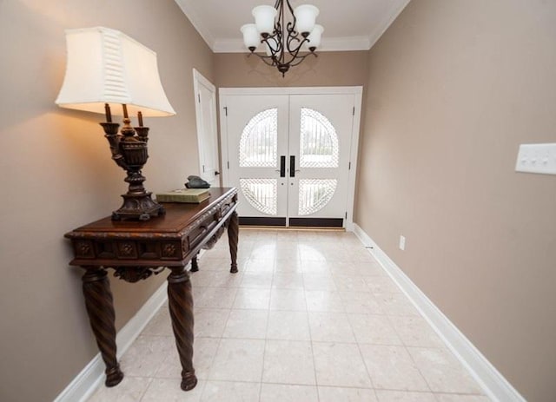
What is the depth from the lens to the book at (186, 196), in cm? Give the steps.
Opposite edges: (155, 195), (210, 195)
True size across the line of sight ~ 35.7 cm
Size in the image = 210 - 155 = 55 px
Focal length ~ 220 px
Depth = focal length * true size / size in the image = 220 * 35.7 / 55 = 142.8 cm
